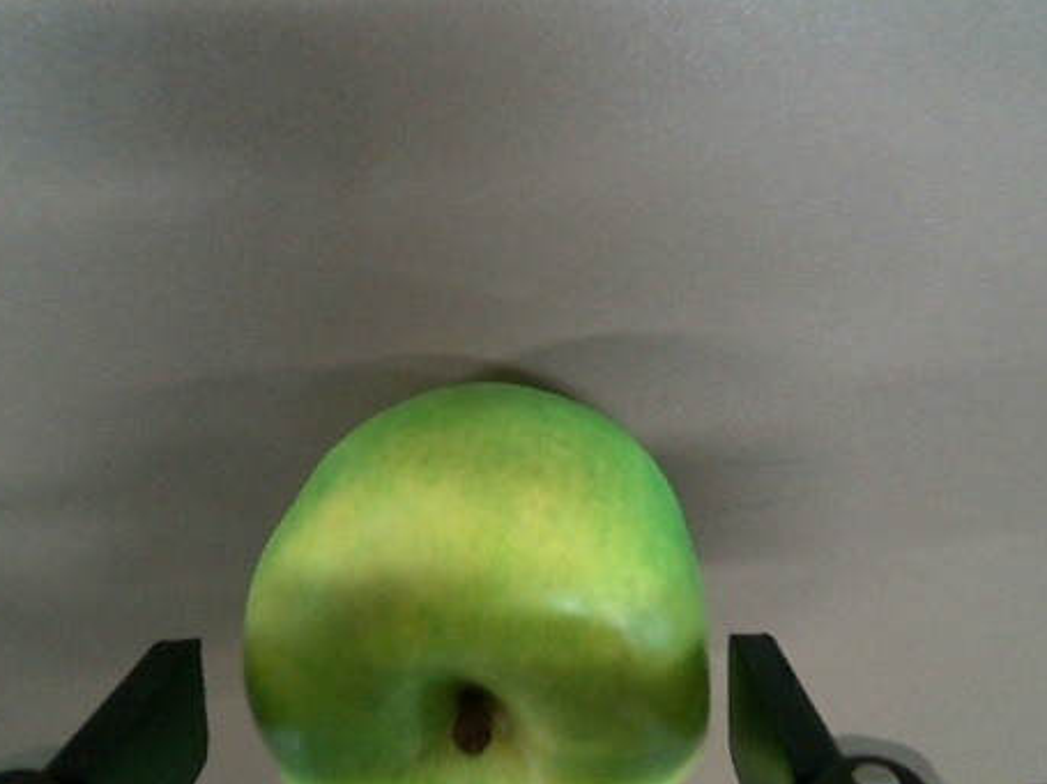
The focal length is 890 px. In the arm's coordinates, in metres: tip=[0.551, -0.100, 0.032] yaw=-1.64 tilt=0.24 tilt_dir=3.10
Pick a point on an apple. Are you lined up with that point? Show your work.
Apple: pixel (477, 647)
Going straight down, the gripper lands at: (466, 653)
Offset right in the picture ≈ 0.003 m
Offset up in the picture ≈ 0.028 m
Picture right, in the arm's axes = (cos(yaw), sin(yaw)) = (cos(-1.64), sin(-1.64)) = (-0.069, -0.998)
Picture up, in the arm's axes = (-sin(yaw), cos(yaw)) = (0.998, -0.069)
Move = offset right × picture right + offset up × picture up = 0.003 × (-0.069, -0.998) + 0.028 × (0.998, -0.069) = (0.028, -0.005) m
Goal = tip + move = (0.551, -0.100) + (0.028, -0.005) = (0.579, -0.105) m
Distance to move = √(0.028² + (-0.005)²) = 0.028 m
Lined up (within 0.02 m)? 0.028 ≥ 0.02, so no
